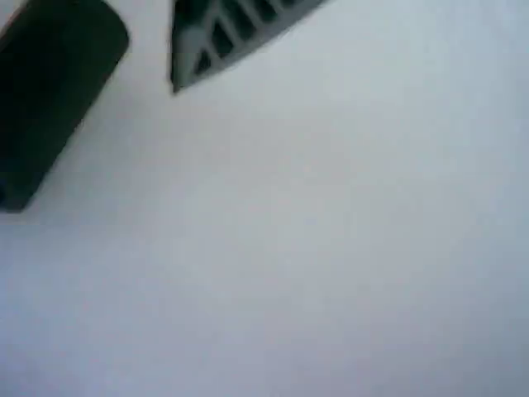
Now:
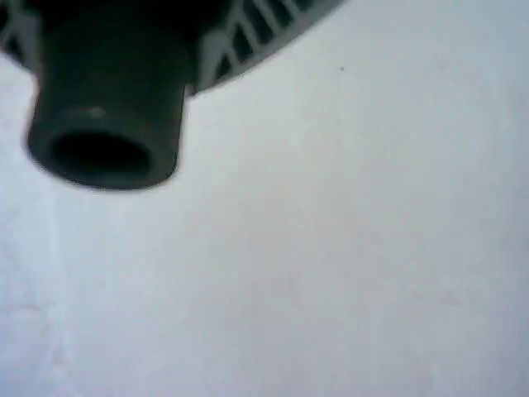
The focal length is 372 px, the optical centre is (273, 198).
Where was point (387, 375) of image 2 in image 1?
out of view
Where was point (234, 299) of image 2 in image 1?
out of view
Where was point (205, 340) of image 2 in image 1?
out of view
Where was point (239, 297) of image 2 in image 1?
out of view
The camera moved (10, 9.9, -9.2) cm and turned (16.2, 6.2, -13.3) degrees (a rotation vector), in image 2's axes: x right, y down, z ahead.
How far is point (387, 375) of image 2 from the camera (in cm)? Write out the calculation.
Match in image 1: out of view, so can't triangulate
Depth ≈ 22.4 cm
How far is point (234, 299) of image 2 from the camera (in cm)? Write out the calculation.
Match in image 1: out of view, so can't triangulate
Depth ≈ 23.6 cm
